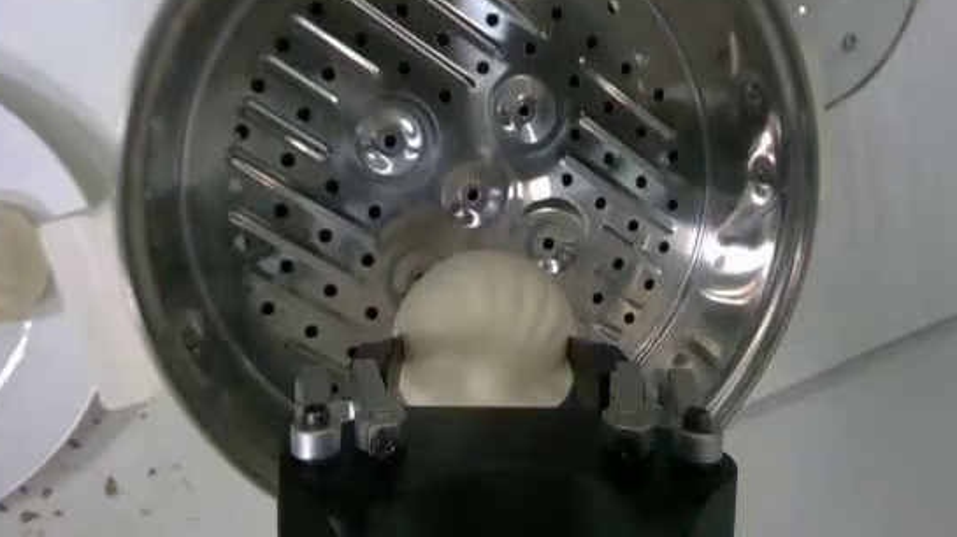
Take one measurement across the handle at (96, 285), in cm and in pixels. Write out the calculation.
Real span ≈ 7.8 cm
Endpoints: (73, 215), (136, 405)
Span in pixels = √((136 − 73)² + (405 − 215)²) = 200 px
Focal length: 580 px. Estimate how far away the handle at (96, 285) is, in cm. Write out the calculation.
Distance from the camera = focal length × real span / span in pixels = 580 × 7.8 / 200 = 22.6 cm
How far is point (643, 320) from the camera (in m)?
0.333
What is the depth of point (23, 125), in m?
0.350
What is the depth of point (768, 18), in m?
0.253
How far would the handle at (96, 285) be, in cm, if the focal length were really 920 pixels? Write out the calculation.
Distance from the camera = focal length × real span / span in pixels = 920 × 7.8 / 200 = 35.9 cm
